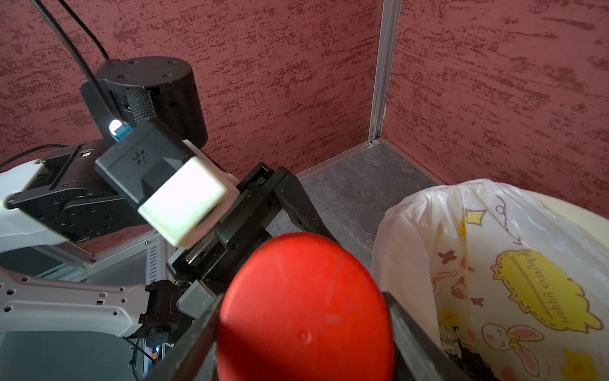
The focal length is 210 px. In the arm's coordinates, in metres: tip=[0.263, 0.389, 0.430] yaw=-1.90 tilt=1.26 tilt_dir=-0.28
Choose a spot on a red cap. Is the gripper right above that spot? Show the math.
Red cap: at (306, 313)
Going straight down, the gripper lands at: (302, 308)
Offset right in the picture ≈ 0.005 m
Offset up in the picture ≈ -0.009 m
Picture right, in the arm's axes = (cos(yaw), sin(yaw)) = (cos(-1.90), sin(-1.90)) = (-0.323, -0.946)
Picture up, in the arm's axes = (-sin(yaw), cos(yaw)) = (0.946, -0.323)
Move = offset right × picture right + offset up × picture up = 0.005 × (-0.323, -0.946) + (-0.009) × (0.946, -0.323) = (-0.010, -0.002) m
Target = tip + move = (0.263, 0.389) + (-0.010, -0.002) = (0.253, 0.387) m
Distance to move = √((-0.010)² + (-0.002)²) = 0.010 m
Lined up (within 0.02 m)? 0.010 < 0.02, so yes
